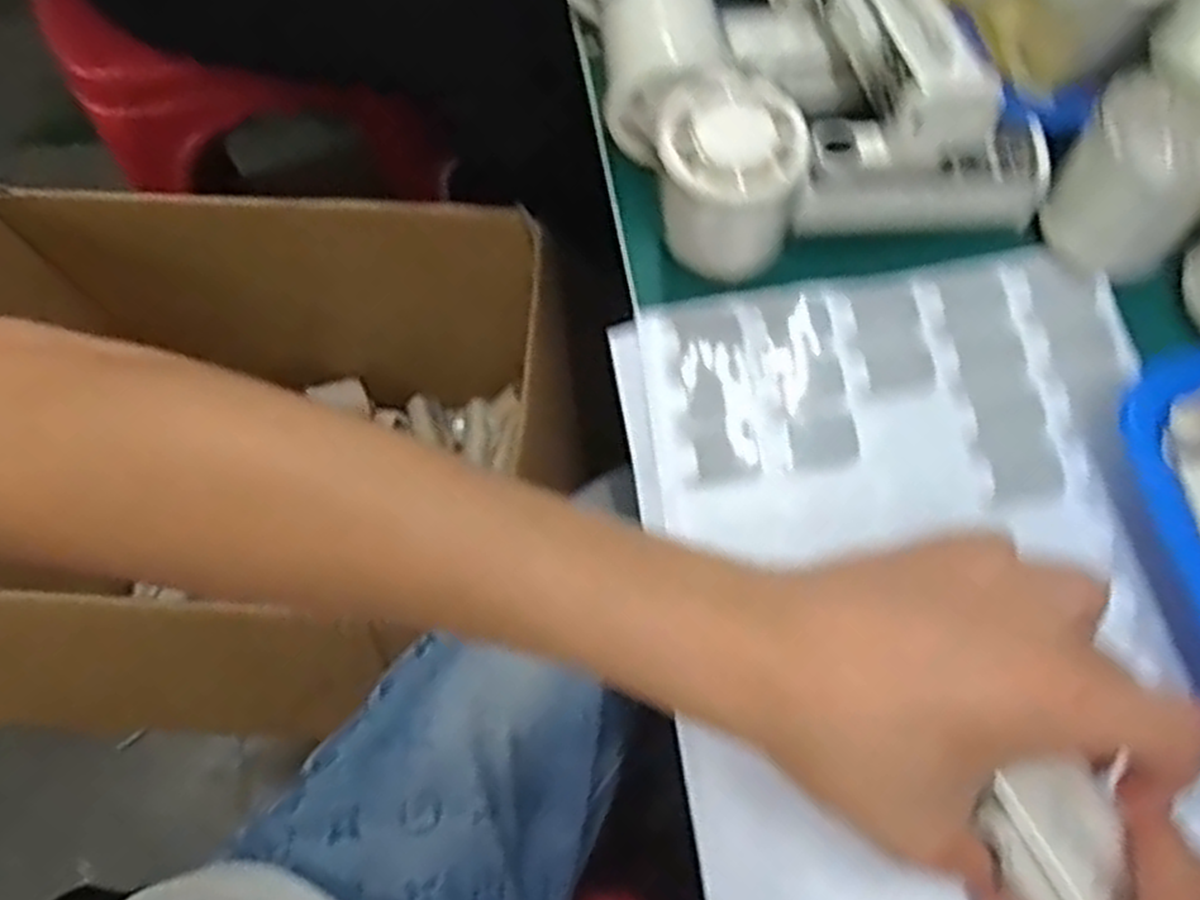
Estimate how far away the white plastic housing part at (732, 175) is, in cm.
37.3
